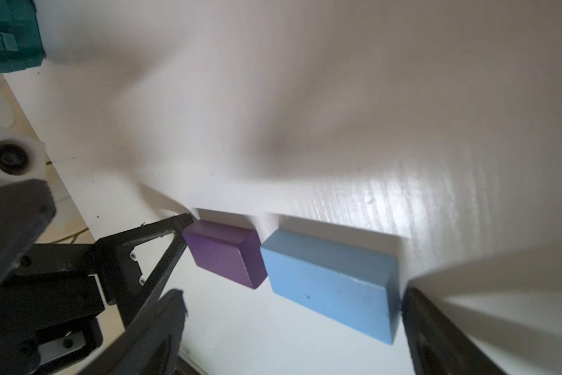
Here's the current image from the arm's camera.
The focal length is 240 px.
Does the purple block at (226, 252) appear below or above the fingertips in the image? above
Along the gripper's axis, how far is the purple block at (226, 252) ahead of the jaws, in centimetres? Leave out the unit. 3.7
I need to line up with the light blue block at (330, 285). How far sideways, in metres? right 0.016
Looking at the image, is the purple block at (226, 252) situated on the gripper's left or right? left
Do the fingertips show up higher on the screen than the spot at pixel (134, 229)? no
